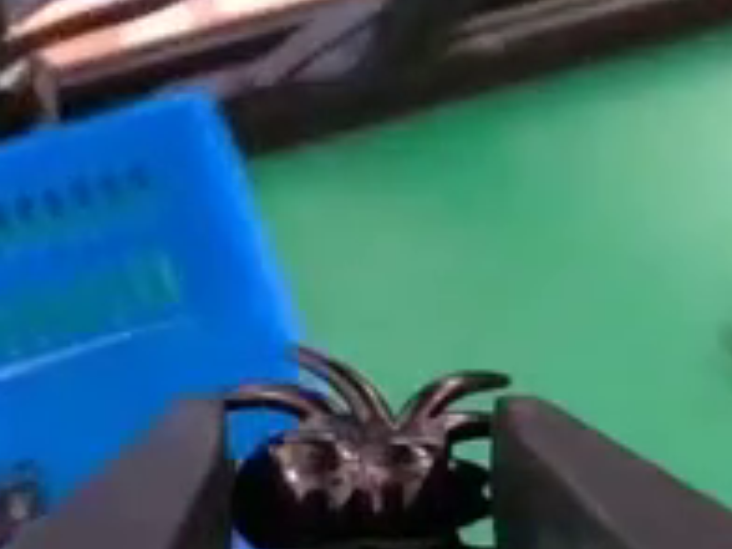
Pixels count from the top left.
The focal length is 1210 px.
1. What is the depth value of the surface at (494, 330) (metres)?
0.297
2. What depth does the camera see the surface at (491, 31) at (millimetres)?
387
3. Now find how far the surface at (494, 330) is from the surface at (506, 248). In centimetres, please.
3.5
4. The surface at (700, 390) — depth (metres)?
0.270
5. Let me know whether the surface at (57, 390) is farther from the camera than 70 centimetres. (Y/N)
N.
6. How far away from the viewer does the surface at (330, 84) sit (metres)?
0.375
